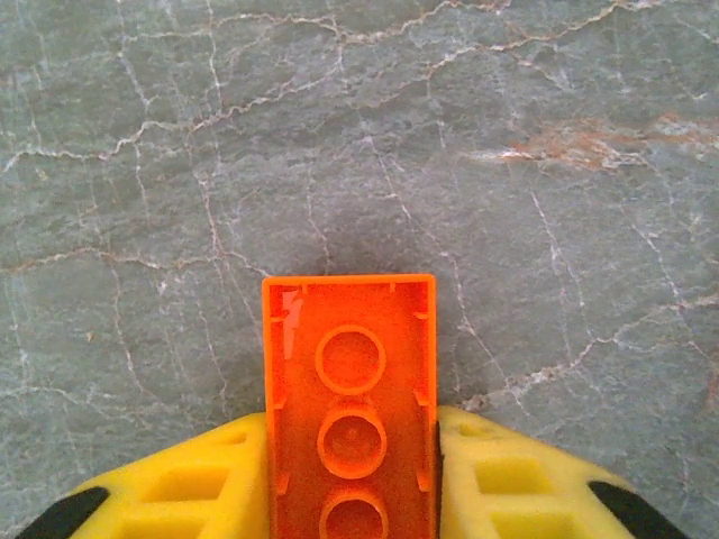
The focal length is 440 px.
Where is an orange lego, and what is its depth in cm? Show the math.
Position in the image: (351, 341)
Endpoints: (266, 408), (435, 406)
Apparent span = sqrt((435 - 266)**2 + (408 - 406)**2) = 169 px
Real span ~ 3.1 cm
Distance from the camera = focal length * real span / apparent span = 440 * 3.1 / 169 = 8.1 cm
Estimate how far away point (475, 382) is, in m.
0.10
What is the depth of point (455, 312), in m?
0.10
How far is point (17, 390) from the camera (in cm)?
9.5
